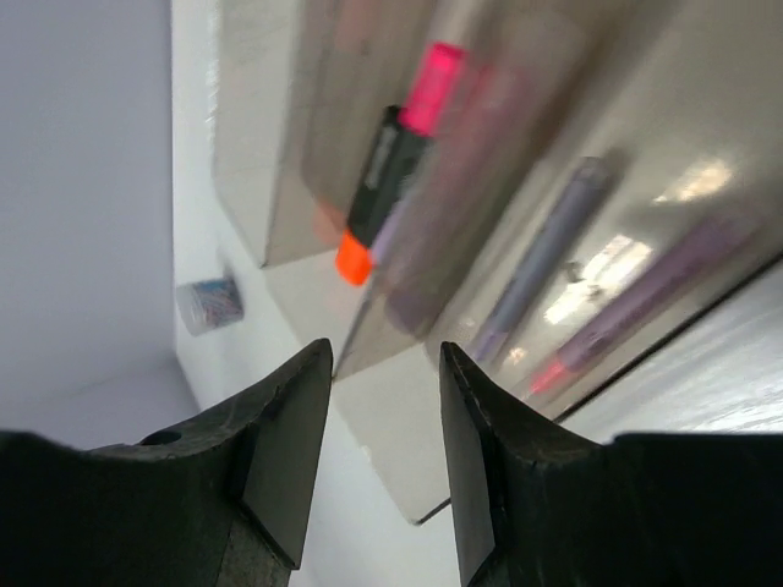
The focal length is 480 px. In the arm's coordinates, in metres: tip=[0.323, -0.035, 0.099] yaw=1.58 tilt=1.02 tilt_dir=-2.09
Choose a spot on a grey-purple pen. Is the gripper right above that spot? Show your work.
Grey-purple pen: at (551, 252)
Spot straight below the gripper: (552, 290)
Error right in the picture: about -0.002 m
Error up in the picture: about 0.015 m
Picture right, in the arm's axes = (cos(yaw), sin(yaw)) = (cos(1.58), sin(1.58)) = (-0.009, 1.000)
Picture up, in the arm's axes = (-sin(yaw), cos(yaw)) = (-1.000, -0.009)
Move = error right * picture right + error up * picture up = -0.002 * (-0.009, 1.000) + 0.015 * (-1.000, -0.009) = (-0.015, -0.002) m
Target = tip + move = (0.323, -0.035) + (-0.015, -0.002) = (0.308, -0.037) m
Length of the move = sqrt((-0.015)^2 + (-0.002)^2) = 0.015 m
Lined up (within 0.02 m)? 0.015 < 0.02, so yes
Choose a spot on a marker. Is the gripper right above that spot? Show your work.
Marker: at (382, 184)
Spot straight below the gripper: (552, 290)
Error right in the picture: about -0.088 m
Error up in the picture: about 0.030 m
Picture right, in the arm's axes = (cos(yaw), sin(yaw)) = (cos(1.58), sin(1.58)) = (-0.009, 1.000)
Picture up, in the arm's axes = (-sin(yaw), cos(yaw)) = (-1.000, -0.009)
Move = error right * picture right + error up * picture up = -0.088 * (-0.009, 1.000) + 0.030 * (-1.000, -0.009) = (-0.029, -0.088) m
Target = tip + move = (0.323, -0.035) + (-0.029, -0.088) = (0.294, -0.123) m
Length of the move = sqrt((-0.029)^2 + (-0.088)^2) = 0.093 m
Lined up (within 0.02 m)? 0.093 >= 0.02, so no
